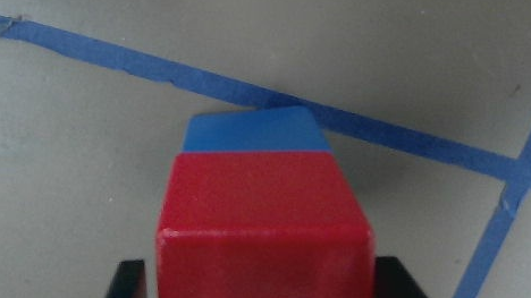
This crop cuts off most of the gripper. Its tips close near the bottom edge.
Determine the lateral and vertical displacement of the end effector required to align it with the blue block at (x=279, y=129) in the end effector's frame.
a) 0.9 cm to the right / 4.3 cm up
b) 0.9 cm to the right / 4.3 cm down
a)
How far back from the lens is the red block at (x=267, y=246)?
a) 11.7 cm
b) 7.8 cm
a)
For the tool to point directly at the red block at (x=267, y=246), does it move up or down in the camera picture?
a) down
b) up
b)
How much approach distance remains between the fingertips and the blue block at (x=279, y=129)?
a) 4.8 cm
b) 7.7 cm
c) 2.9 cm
c)
